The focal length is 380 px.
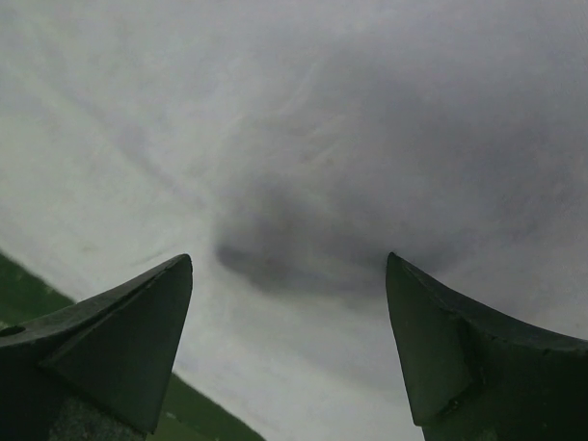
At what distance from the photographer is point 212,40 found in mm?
123

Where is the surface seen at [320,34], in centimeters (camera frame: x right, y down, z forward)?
(0.8, -5.7, 11.4)

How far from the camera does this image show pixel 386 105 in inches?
4.73

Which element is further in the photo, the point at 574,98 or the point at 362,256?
the point at 362,256

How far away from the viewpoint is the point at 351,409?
208mm

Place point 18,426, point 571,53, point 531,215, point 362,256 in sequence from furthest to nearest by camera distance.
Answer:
point 362,256 > point 531,215 > point 571,53 > point 18,426

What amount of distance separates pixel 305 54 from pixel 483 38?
5.2 cm

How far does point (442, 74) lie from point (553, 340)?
7.9cm

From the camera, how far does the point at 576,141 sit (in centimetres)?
11.2

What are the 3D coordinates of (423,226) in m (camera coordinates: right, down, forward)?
(0.048, 0.002, 0.139)

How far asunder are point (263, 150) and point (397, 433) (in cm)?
17.6

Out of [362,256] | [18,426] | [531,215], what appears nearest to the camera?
[18,426]

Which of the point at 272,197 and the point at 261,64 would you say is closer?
the point at 261,64

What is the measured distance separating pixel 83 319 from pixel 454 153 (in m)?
0.12

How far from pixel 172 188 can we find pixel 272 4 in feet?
0.27

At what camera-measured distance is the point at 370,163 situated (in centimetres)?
13.2

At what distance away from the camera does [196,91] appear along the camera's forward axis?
13.4 centimetres

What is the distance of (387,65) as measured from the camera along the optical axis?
114 mm

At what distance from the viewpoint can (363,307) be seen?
0.17 metres

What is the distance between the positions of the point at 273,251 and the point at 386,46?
0.09 metres

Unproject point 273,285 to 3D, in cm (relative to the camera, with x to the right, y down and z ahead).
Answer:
(-0.9, 3.0, 17.3)

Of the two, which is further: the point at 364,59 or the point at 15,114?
the point at 15,114

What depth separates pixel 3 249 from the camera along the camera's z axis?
0.21 m
